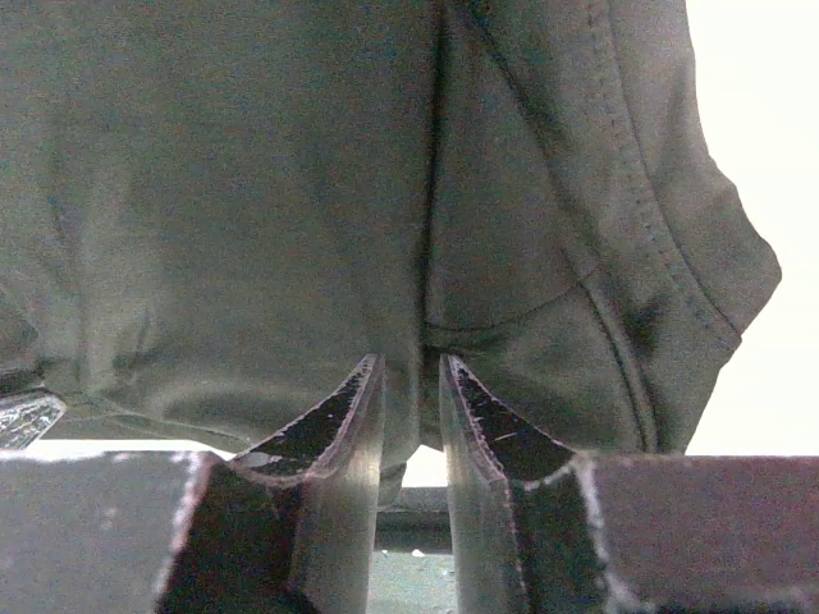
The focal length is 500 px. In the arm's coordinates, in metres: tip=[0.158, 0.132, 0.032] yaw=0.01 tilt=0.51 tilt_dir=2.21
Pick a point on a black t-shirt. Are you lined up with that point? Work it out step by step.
Black t-shirt: pixel (257, 192)
Spot straight below the gripper: (405, 351)
Offset right in the image ≈ -0.049 m
Offset up in the image ≈ 0.043 m
Image right, in the arm's axes = (cos(yaw), sin(yaw)) = (cos(0.01), sin(0.01)) = (1.000, 0.010)
Image up, in the arm's axes = (-sin(yaw), cos(yaw)) = (-0.010, 1.000)
Move = offset right × image right + offset up × image up = -0.049 × (1.000, 0.010) + 0.043 × (-0.010, 1.000) = (-0.049, 0.043) m
New position = tip + move = (0.158, 0.132) + (-0.049, 0.043) = (0.109, 0.175) m
Distance to move = √((-0.049)² + 0.043²) = 0.065 m
Lined up (within 0.02 m)? 0.065 ≥ 0.02, so no
